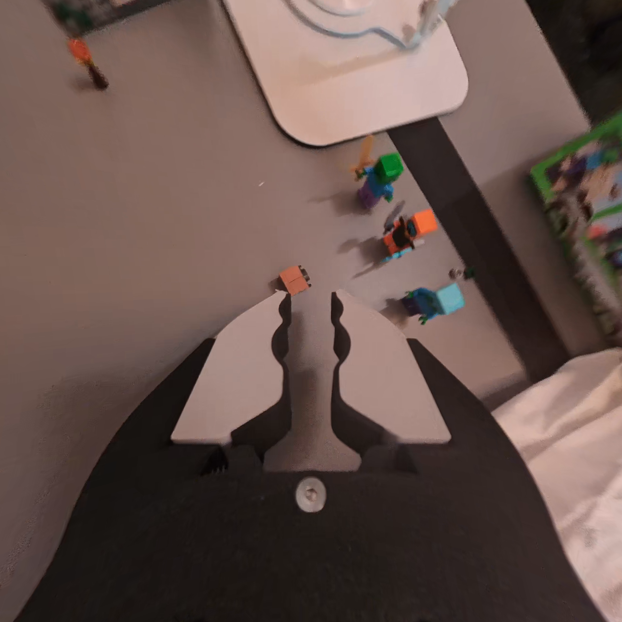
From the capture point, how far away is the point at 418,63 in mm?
205

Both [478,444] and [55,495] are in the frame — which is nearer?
[478,444]

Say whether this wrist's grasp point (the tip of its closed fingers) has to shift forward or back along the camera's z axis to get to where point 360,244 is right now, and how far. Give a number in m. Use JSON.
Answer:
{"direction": "forward", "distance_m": 0.046}

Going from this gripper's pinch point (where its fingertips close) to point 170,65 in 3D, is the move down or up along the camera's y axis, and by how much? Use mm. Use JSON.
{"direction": "up", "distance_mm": 154}

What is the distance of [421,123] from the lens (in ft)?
0.679

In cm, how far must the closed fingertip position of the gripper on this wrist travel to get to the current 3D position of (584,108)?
188.8

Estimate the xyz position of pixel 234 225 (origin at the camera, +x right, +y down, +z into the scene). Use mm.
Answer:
(-51, -57, 173)

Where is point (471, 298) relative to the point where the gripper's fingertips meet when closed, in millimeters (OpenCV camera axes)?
(126, -1, 61)

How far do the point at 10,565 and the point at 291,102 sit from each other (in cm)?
31.7

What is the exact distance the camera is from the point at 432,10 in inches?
7.04

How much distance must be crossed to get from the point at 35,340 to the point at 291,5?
278 millimetres

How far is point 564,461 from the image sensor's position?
0.165m

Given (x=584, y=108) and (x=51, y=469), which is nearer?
(x=51, y=469)

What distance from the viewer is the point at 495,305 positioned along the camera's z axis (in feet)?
0.686

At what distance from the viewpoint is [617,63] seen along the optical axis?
4.126 feet

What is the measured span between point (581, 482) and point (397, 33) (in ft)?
1.087

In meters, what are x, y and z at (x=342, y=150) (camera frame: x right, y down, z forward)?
(0.023, -0.118, 0.192)

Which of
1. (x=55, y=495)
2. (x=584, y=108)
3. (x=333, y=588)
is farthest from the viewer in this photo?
(x=584, y=108)

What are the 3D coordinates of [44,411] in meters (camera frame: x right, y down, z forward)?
(-0.148, 0.056, 0.145)

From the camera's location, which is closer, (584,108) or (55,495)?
(55,495)

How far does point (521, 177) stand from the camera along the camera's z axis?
223 mm

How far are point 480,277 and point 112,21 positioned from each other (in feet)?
1.013

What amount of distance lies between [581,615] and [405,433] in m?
0.034

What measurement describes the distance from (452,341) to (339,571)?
190mm

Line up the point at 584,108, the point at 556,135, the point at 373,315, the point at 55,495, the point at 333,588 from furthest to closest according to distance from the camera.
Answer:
the point at 584,108 > the point at 556,135 > the point at 55,495 > the point at 373,315 > the point at 333,588

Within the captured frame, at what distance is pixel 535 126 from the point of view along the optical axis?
0.753ft

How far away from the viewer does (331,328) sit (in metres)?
0.181
